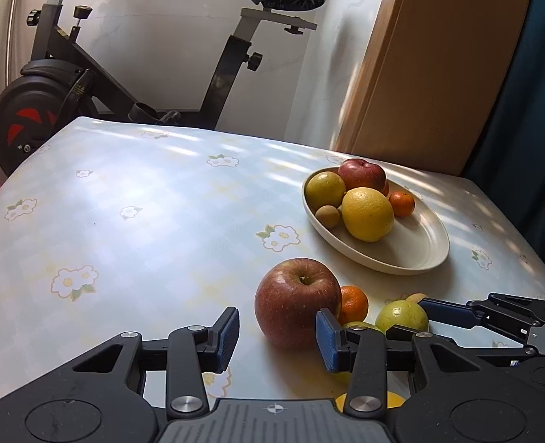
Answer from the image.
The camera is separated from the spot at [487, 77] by 18.8 in.
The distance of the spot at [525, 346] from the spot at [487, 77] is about 23.6 in.
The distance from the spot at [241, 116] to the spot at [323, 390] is 42.1 in.
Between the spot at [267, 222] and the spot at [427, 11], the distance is 19.0 in.
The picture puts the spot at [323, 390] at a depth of 7.7 in.
